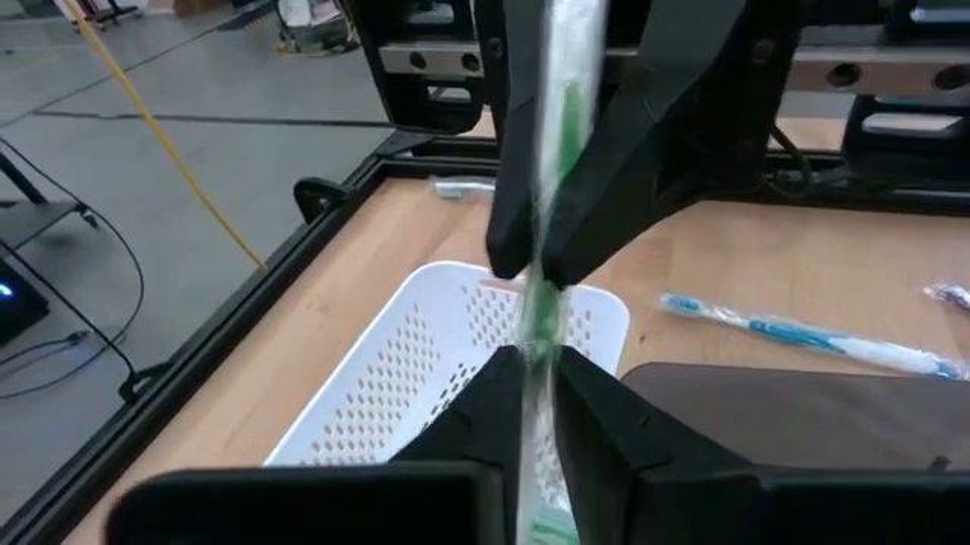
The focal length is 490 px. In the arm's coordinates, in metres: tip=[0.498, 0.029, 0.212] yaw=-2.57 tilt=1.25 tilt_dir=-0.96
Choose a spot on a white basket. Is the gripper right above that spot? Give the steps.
White basket: at (446, 320)
Where the gripper would land: (534, 362)
Error right in the picture ≈ -0.061 m
Error up in the picture ≈ 0.182 m
Picture right, in the arm's axes = (cos(yaw), sin(yaw)) = (cos(-2.57), sin(-2.57)) = (-0.841, -0.541)
Picture up, in the arm's axes = (-sin(yaw), cos(yaw)) = (0.541, -0.841)
Move = error right * picture right + error up * picture up = -0.061 * (-0.841, -0.541) + 0.182 * (0.541, -0.841) = (0.150, -0.120) m
Goal = tip + move = (0.498, 0.029) + (0.150, -0.120) = (0.648, -0.091) m
Length of the move = sqrt(0.150^2 + (-0.120)^2) = 0.192 m
Lined up (within 0.02 m)? 0.192 >= 0.02, so no
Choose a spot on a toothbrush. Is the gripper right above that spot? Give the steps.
Toothbrush: at (887, 355)
Where the gripper would land: (534, 362)
Error right in the picture ≈ 0.227 m
Error up in the picture ≈ 0.140 m
Picture right, in the arm's axes = (cos(yaw), sin(yaw)) = (cos(-2.57), sin(-2.57)) = (-0.841, -0.541)
Picture up, in the arm's axes = (-sin(yaw), cos(yaw)) = (0.541, -0.841)
Move = error right * picture right + error up * picture up = 0.227 * (-0.841, -0.541) + 0.140 * (0.541, -0.841) = (-0.115, -0.241) m
Goal = tip + move = (0.498, 0.029) + (-0.115, -0.241) = (0.383, -0.212) m
Length of the move = sqrt((-0.115)^2 + (-0.241)^2) = 0.267 m
Lined up (within 0.02 m)? 0.267 >= 0.02, so no
